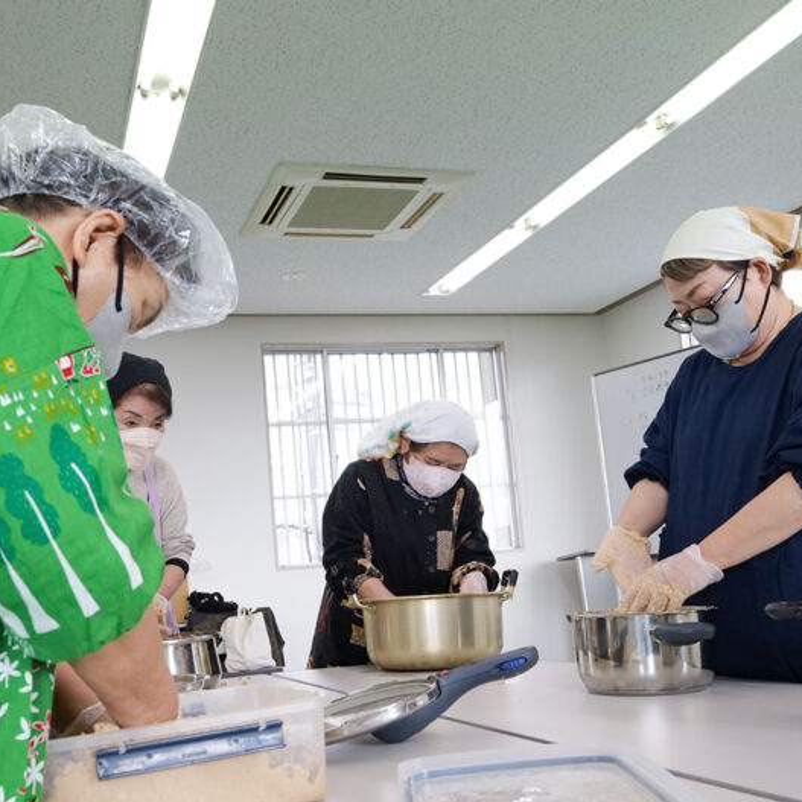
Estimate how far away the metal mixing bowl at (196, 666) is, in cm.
167.9
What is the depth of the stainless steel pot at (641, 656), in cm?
137.7
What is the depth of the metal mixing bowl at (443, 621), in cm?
187.2
